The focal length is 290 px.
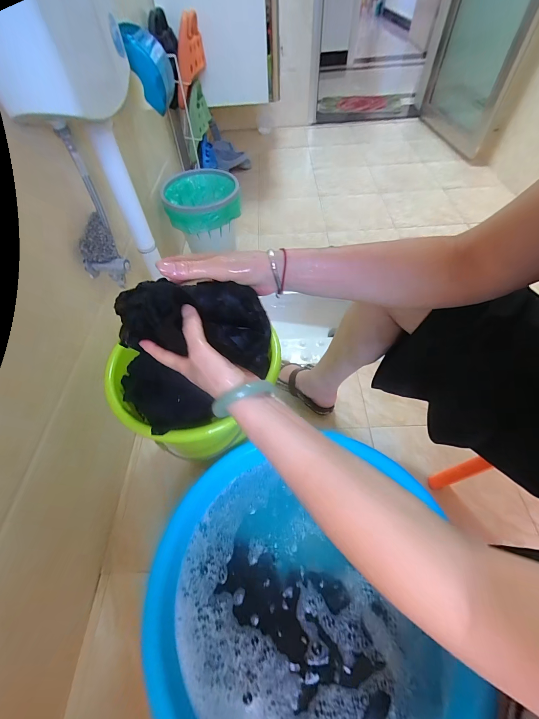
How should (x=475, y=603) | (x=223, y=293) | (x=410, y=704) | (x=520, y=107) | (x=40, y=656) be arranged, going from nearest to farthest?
(x=475, y=603)
(x=223, y=293)
(x=410, y=704)
(x=40, y=656)
(x=520, y=107)

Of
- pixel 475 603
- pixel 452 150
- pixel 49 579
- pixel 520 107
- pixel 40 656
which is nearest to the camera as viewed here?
pixel 475 603

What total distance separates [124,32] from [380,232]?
41.60 inches

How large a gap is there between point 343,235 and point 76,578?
1.42m

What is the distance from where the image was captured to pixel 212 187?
42.07 inches

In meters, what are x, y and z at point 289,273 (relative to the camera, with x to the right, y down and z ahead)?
(0.023, -0.098, 0.331)

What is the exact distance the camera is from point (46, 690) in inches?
20.08

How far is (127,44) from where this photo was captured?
63.0 centimetres

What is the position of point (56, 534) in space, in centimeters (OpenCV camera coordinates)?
(-47.1, 38.9, 64.6)

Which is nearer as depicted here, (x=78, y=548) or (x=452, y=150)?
(x=78, y=548)

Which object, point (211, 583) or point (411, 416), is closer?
point (211, 583)

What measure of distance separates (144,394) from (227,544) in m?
0.30

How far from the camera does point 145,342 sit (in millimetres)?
365

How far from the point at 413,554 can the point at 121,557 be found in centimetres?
64.1

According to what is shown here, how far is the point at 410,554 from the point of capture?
183mm

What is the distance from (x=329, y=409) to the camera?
76.7 cm

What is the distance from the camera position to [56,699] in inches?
20.04

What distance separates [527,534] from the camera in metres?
0.61

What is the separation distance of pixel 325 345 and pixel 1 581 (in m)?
0.92

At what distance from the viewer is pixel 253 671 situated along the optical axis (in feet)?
1.40

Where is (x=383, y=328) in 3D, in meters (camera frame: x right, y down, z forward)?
(0.198, -0.053, 0.505)

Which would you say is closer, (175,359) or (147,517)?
(175,359)

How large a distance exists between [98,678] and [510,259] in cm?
88.9
